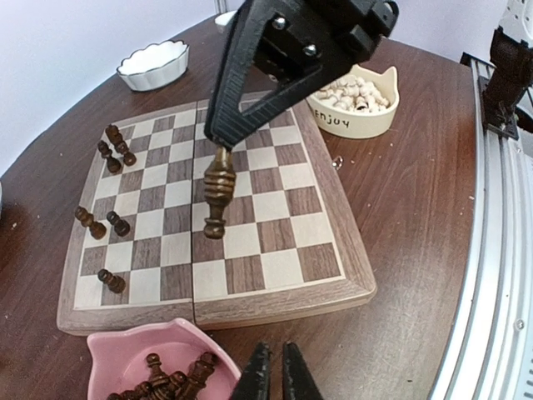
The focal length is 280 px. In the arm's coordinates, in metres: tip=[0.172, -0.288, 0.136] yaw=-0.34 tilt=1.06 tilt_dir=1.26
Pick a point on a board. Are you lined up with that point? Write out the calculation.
Board: pixel (289, 260)
Spot straight below the gripper: (285, 371)
Error right in the picture ≈ 0.004 m
Error up in the picture ≈ 0.085 m
Picture right, in the arm's axes = (cos(yaw), sin(yaw)) = (cos(-0.34), sin(-0.34)) = (0.943, -0.333)
Picture up, in the arm's axes = (-sin(yaw), cos(yaw)) = (0.333, 0.943)
Move = error right * picture right + error up * picture up = 0.004 * (0.943, -0.333) + 0.085 * (0.333, 0.943) = (0.032, 0.079) m
Goal = tip + move = (0.172, -0.288) + (0.032, 0.079) = (0.204, -0.209) m
Distance to move = sqrt(0.032^2 + 0.079^2) = 0.085 m
Lined up (within 0.02 m)? 0.085 >= 0.02, so no
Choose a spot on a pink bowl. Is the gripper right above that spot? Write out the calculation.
Pink bowl: pixel (119, 353)
Spot straight below the gripper: (285, 371)
Error right in the picture ≈ -0.127 m
Error up in the picture ≈ 0.000 m
Picture right, in the arm's axes = (cos(yaw), sin(yaw)) = (cos(-0.34), sin(-0.34)) = (0.943, -0.333)
Picture up, in the arm's axes = (-sin(yaw), cos(yaw)) = (0.333, 0.943)
Move = error right * picture right + error up * picture up = -0.127 * (0.943, -0.333) + 0.000 * (0.333, 0.943) = (-0.120, 0.042) m
Goal = tip + move = (0.172, -0.288) + (-0.120, 0.042) = (0.052, -0.246) m
Distance to move = sqrt((-0.120)^2 + 0.042^2) = 0.127 m
Lined up (within 0.02 m)? 0.127 >= 0.02, so no
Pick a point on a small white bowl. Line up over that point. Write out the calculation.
Small white bowl: pixel (345, 124)
Spot straight below the gripper: (285, 371)
Error right in the picture ≈ 0.074 m
Error up in the picture ≈ 0.258 m
Picture right, in the arm's axes = (cos(yaw), sin(yaw)) = (cos(-0.34), sin(-0.34)) = (0.943, -0.333)
Picture up, in the arm's axes = (-sin(yaw), cos(yaw)) = (0.333, 0.943)
Move = error right * picture right + error up * picture up = 0.074 * (0.943, -0.333) + 0.258 * (0.333, 0.943) = (0.156, 0.219) m
Goal = tip + move = (0.172, -0.288) + (0.156, 0.219) = (0.328, -0.069) m
Distance to move = sqrt(0.156^2 + 0.219^2) = 0.269 m
Already lined up (within 0.02 m)? 0.269 >= 0.02, so no
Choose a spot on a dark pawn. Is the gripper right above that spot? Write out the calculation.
Dark pawn: pixel (121, 225)
Spot straight below the gripper: (285, 371)
Error right in the picture ≈ -0.151 m
Error up in the picture ≈ 0.112 m
Picture right, in the arm's axes = (cos(yaw), sin(yaw)) = (cos(-0.34), sin(-0.34)) = (0.943, -0.333)
Picture up, in the arm's axes = (-sin(yaw), cos(yaw)) = (0.333, 0.943)
Move = error right * picture right + error up * picture up = -0.151 * (0.943, -0.333) + 0.112 * (0.333, 0.943) = (-0.105, 0.156) m
Goal = tip + move = (0.172, -0.288) + (-0.105, 0.156) = (0.067, -0.132) m
Distance to move = sqrt((-0.105)^2 + 0.156^2) = 0.188 m
Lined up (within 0.02 m)? 0.188 >= 0.02, so no
